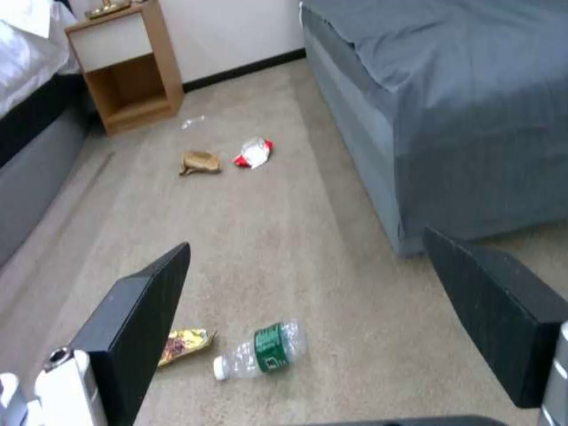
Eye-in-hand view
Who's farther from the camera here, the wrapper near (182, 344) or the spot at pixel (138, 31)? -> spot at pixel (138, 31)
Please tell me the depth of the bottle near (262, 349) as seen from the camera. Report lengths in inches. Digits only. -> 20.7
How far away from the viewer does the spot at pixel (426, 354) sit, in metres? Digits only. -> 0.523
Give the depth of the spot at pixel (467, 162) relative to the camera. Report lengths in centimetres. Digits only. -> 49.8
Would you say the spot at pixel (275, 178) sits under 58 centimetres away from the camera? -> No
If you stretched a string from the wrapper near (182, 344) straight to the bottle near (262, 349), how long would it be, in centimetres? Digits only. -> 20.9
